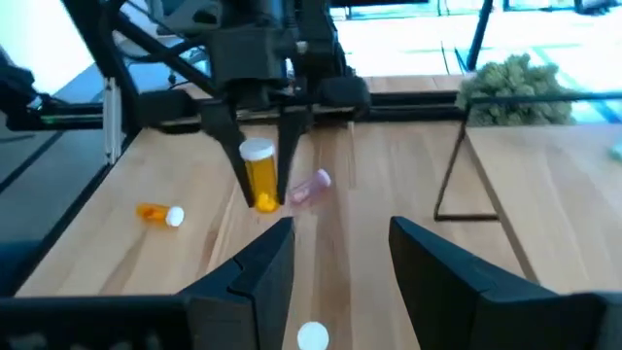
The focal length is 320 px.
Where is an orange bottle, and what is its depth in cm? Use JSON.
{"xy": [260, 173], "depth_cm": 24.5}
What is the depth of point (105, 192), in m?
0.491
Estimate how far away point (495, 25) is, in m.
2.877
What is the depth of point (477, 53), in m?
2.312
